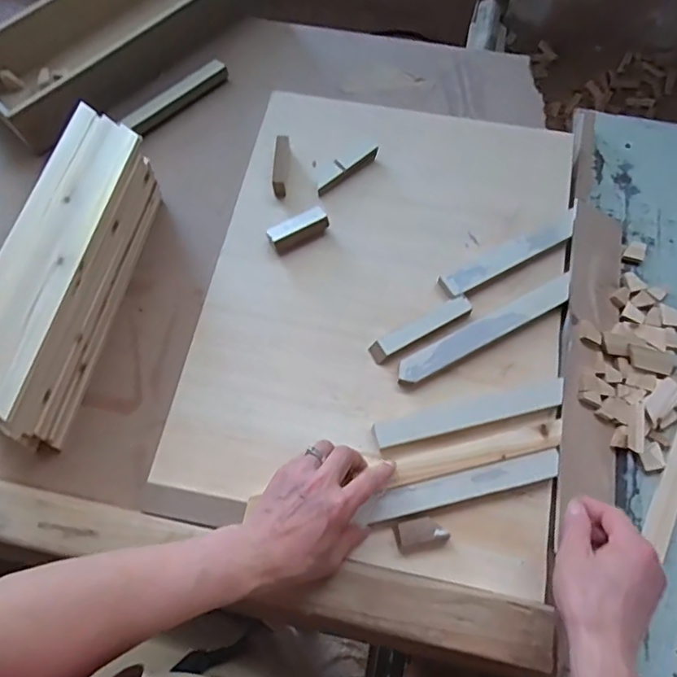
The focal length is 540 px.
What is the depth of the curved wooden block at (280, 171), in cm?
71.4
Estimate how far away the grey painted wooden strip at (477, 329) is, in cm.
62.9
